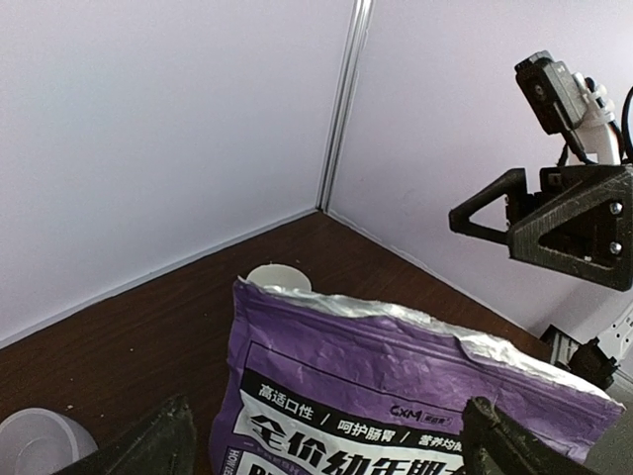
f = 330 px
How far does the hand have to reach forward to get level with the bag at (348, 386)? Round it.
6 cm forward.
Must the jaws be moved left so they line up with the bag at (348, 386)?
no
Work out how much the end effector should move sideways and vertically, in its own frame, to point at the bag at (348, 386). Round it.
1 cm right, then 6 cm down.
